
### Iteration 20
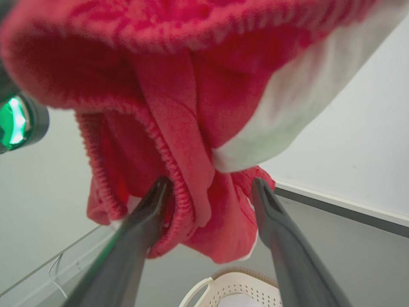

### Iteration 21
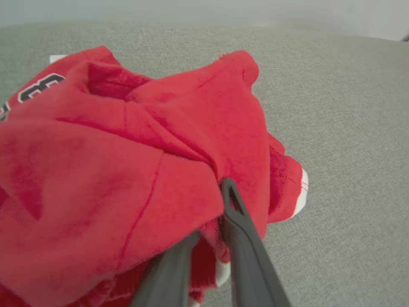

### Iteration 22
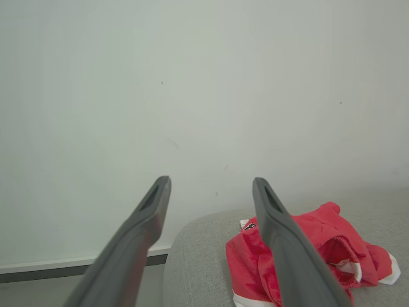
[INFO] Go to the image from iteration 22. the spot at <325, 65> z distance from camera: 0.600 m
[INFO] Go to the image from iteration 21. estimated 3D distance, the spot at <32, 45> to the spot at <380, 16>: 0.753 m

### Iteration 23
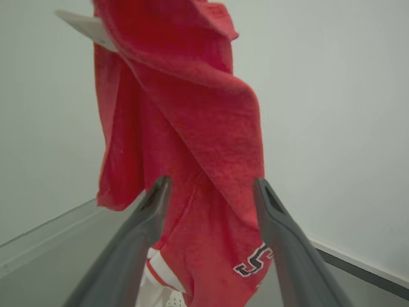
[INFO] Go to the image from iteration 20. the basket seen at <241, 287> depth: 0.421 m
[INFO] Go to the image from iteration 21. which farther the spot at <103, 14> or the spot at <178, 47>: the spot at <103, 14>
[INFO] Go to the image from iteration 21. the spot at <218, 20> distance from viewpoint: 0.465 m
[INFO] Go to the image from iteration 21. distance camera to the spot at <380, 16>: 0.531 m
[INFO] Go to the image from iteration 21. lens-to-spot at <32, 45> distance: 0.183 m
